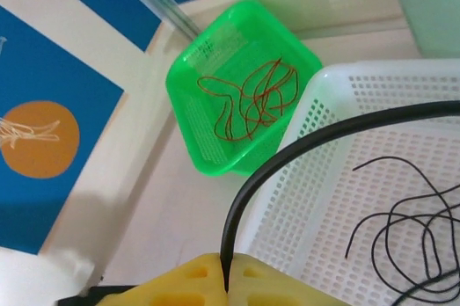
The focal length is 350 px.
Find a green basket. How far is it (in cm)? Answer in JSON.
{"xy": [245, 43], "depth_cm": 79.9}
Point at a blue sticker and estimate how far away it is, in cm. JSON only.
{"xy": [26, 109], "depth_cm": 68.2}
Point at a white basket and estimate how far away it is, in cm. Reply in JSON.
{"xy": [306, 213], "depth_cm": 50.0}
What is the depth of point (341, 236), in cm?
47.2
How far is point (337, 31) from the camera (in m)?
0.683
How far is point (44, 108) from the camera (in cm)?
70.5
